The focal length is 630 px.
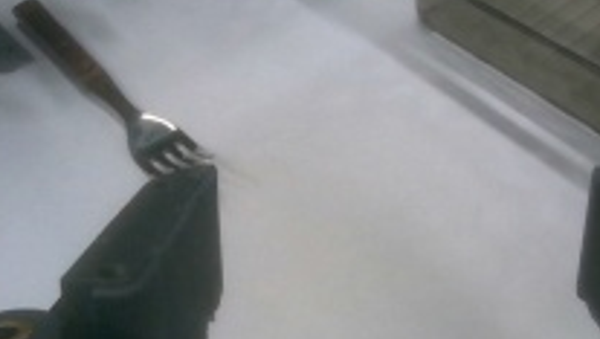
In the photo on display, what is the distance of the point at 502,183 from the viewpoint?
0.231 m

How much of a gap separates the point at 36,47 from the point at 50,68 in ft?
0.079

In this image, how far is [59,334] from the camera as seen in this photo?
6.7cm

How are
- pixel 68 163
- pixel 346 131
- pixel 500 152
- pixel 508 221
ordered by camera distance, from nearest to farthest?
pixel 508 221 → pixel 500 152 → pixel 346 131 → pixel 68 163

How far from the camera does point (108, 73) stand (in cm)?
32.3

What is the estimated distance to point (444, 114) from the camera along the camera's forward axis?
26.0cm

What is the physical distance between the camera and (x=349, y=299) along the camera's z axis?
0.704 ft

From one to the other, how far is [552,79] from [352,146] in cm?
8.3

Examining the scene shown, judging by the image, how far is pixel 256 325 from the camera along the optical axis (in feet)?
0.708

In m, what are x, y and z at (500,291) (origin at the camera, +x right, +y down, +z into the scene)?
(0.066, 0.040, 0.205)

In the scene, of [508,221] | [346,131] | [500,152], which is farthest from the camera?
[346,131]

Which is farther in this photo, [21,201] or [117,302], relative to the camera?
[21,201]

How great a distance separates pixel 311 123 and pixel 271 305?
0.087m

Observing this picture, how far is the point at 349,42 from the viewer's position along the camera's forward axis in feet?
0.997

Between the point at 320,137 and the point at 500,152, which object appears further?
the point at 320,137

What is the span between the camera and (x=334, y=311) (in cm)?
21.3

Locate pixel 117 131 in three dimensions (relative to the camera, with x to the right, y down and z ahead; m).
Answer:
(-0.083, -0.017, 0.295)

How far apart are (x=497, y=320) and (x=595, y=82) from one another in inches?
3.66

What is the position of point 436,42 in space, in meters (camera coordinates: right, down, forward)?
(0.064, -0.060, 0.291)

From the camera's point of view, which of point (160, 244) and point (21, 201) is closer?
point (160, 244)

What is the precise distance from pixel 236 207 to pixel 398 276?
72 millimetres

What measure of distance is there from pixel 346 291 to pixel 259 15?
17.2 centimetres

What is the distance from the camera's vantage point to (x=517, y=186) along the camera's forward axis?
9.03 inches
